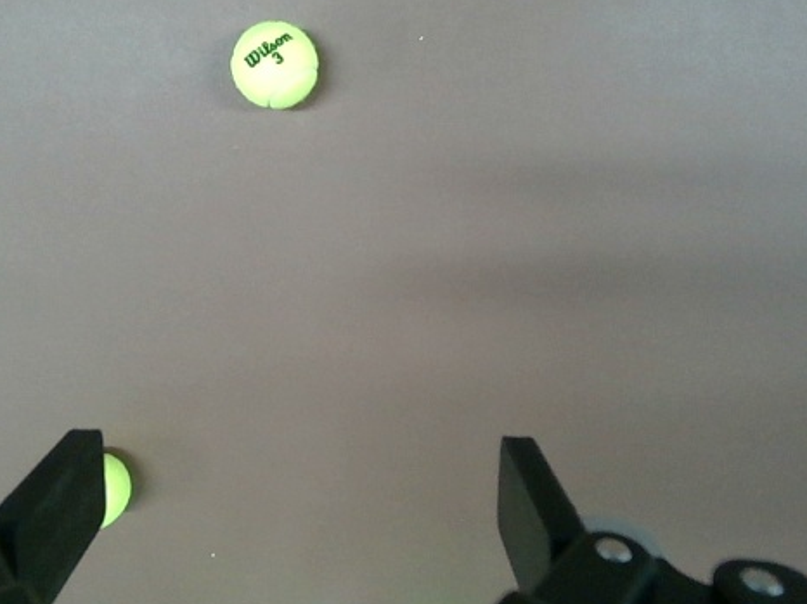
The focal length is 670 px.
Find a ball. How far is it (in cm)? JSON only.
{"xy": [276, 61], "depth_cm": 50.9}
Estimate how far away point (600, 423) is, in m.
0.625
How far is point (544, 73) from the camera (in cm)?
56.7
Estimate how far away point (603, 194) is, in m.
0.585
